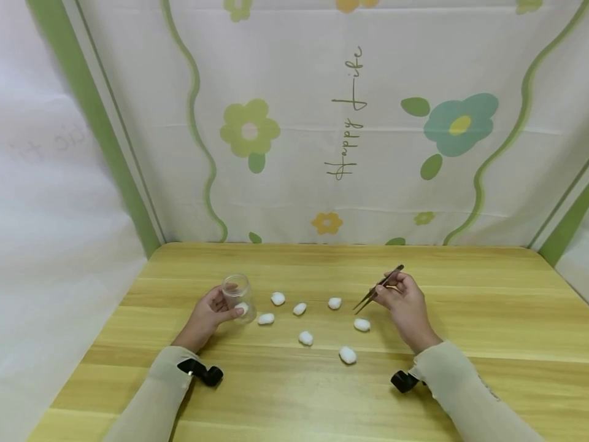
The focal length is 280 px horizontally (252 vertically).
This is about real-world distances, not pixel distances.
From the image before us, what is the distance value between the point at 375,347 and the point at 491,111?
0.536 m

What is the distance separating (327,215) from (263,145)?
0.840 feet

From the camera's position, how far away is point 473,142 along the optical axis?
594 millimetres

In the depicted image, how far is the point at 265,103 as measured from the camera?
0.558 meters

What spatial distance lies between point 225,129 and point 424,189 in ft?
1.538

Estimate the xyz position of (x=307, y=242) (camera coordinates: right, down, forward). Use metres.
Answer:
(0.035, 0.067, 0.797)

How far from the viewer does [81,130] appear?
523mm

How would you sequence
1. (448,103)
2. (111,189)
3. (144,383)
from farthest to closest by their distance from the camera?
(111,189), (448,103), (144,383)

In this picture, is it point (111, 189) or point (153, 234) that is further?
point (153, 234)

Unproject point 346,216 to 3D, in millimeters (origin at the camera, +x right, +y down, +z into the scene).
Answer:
(132, -14, 732)

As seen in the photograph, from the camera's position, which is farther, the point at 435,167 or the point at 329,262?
the point at 329,262

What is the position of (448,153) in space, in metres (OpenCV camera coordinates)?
(0.319, -0.156, 0.607)

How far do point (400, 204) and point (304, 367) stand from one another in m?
0.453

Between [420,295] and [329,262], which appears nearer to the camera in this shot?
[420,295]

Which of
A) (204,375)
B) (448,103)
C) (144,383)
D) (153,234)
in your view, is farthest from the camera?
(153,234)

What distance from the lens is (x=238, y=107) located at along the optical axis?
1.849 feet

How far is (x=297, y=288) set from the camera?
0.667 metres

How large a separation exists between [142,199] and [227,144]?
0.305m

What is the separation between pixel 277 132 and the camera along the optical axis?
598mm

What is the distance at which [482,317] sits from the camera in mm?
590

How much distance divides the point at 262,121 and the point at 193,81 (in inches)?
6.01

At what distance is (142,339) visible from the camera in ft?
1.853

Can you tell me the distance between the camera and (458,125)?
56.7 cm
